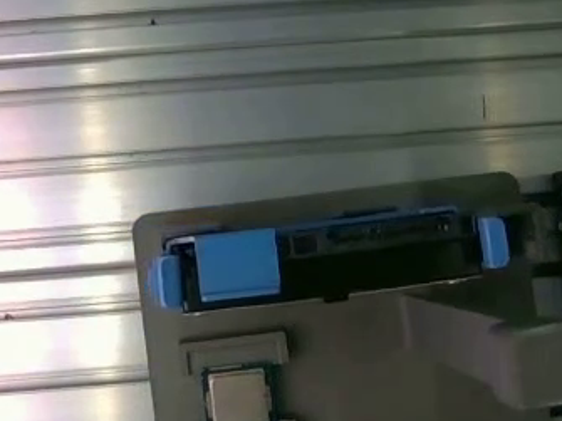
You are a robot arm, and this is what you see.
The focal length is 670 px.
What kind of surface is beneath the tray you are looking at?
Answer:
The tray is on a shiny, silvery metal surface with long parallel grooves.
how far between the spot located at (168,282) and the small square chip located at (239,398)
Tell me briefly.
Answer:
Best guess: 165 mm.
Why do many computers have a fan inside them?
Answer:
A fan moves air through the computer to carry heat away from its parts.
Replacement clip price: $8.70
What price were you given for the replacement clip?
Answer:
$8.70
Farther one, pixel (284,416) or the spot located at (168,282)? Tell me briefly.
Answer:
Pixel (284,416), by depth.
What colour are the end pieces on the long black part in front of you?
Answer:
Blue
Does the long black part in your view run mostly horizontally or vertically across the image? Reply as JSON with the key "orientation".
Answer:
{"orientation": "horizontal"}
